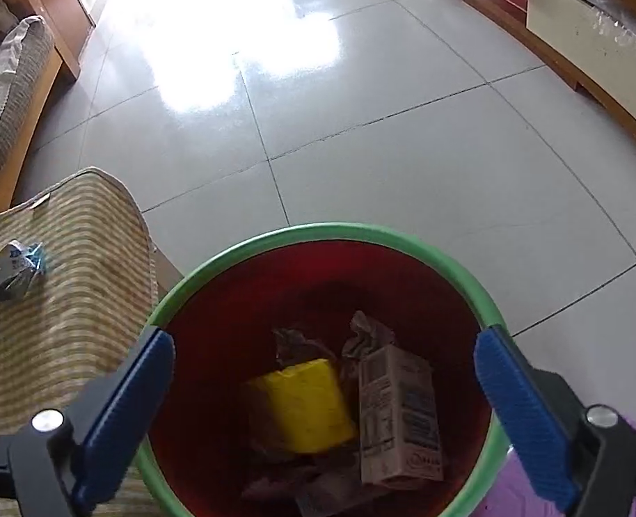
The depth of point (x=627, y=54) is 62.4 cm.
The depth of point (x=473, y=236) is 76.0 cm.
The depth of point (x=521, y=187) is 78.9 cm.
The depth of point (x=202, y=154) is 106.2 cm.
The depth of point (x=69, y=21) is 165.0 cm.
